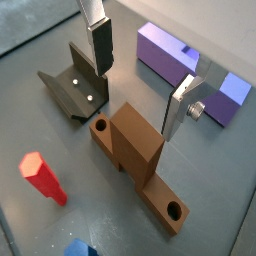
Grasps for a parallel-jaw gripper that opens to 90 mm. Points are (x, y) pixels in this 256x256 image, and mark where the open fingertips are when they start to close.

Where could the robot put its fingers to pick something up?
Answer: [[112, 173], [157, 126]]

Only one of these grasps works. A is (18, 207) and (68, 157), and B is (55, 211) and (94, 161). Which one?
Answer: A

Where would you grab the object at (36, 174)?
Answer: [[27, 198], [57, 159]]

